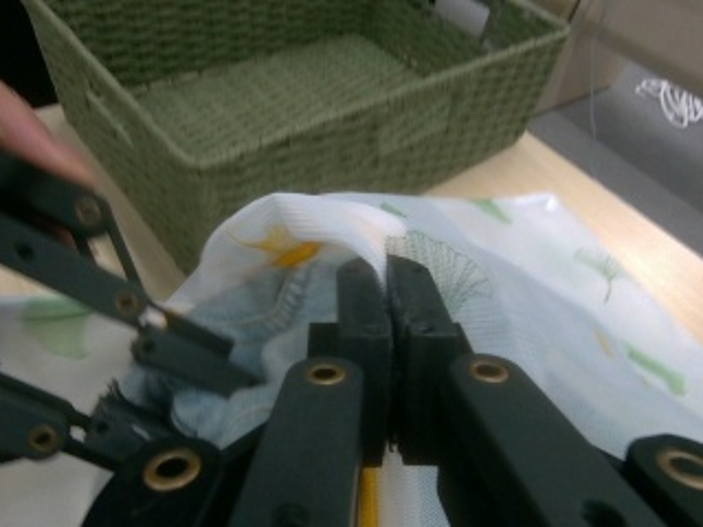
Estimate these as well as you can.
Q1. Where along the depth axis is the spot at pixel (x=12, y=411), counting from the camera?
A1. ~11cm

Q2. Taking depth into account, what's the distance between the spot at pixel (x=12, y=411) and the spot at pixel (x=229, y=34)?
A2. ~48cm

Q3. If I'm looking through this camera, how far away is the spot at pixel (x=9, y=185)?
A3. ~11cm

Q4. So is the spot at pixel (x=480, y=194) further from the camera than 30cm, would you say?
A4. yep

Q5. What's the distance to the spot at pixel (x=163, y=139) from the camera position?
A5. ~26cm

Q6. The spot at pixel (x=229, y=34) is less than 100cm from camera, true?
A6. yep

